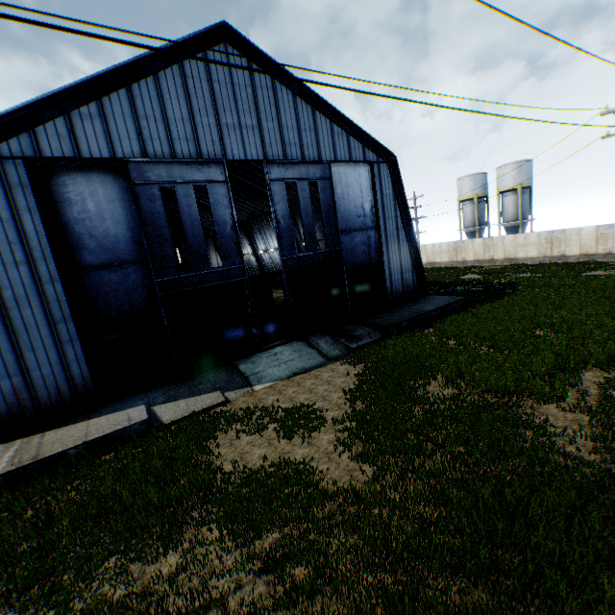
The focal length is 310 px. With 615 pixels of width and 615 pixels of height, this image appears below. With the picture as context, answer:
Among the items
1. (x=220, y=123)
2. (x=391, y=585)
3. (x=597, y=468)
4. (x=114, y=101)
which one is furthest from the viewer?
(x=220, y=123)

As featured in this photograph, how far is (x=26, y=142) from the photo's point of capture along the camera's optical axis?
12023 mm

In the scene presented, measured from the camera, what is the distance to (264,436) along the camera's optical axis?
10695 millimetres

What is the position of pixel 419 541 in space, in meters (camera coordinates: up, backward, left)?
(-4.50, -5.92, -2.15)

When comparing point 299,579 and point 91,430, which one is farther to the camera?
point 91,430

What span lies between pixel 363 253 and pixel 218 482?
56.0 feet

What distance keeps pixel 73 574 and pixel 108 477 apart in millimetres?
2664

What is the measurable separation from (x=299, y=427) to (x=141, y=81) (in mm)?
16434

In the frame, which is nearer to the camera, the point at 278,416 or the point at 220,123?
the point at 278,416

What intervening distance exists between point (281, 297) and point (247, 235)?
602 inches

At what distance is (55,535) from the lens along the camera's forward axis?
7488mm

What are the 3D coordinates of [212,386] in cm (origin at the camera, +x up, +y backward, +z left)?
(-375, -1454, 448)

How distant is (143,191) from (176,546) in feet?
45.0

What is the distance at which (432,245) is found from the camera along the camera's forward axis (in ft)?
151

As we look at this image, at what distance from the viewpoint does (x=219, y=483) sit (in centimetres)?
878

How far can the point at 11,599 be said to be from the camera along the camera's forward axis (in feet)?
20.5

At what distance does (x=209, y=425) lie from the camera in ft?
38.9

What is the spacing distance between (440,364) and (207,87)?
17.5 m

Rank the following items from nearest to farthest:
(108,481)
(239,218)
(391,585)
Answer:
(391,585), (108,481), (239,218)

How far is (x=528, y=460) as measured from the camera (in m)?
7.66

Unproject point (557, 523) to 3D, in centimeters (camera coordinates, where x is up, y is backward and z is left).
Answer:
(-407, -580, -472)

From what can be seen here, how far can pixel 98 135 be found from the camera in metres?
13.2

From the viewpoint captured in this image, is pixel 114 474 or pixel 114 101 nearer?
pixel 114 474
